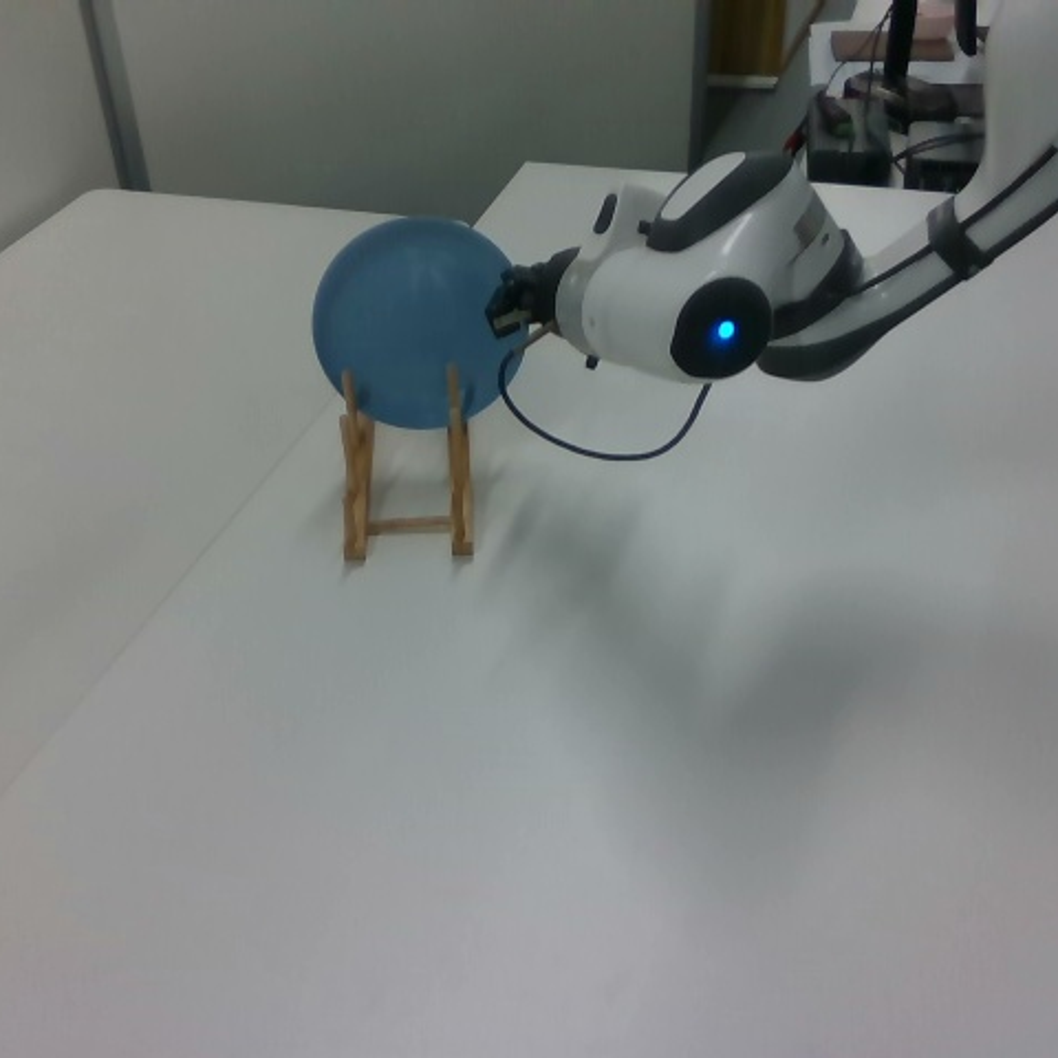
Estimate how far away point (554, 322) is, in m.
1.06
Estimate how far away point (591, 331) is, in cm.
98.8
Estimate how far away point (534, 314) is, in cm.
109.0
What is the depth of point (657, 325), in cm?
89.5
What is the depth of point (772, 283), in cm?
89.6
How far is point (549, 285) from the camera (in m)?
1.05
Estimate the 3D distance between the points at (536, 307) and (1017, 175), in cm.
36.6
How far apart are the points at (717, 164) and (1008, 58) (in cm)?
19.8
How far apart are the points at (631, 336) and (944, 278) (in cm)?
22.2
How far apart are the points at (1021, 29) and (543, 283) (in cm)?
38.3
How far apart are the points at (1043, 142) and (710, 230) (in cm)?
21.1
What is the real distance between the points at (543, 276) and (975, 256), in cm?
32.1
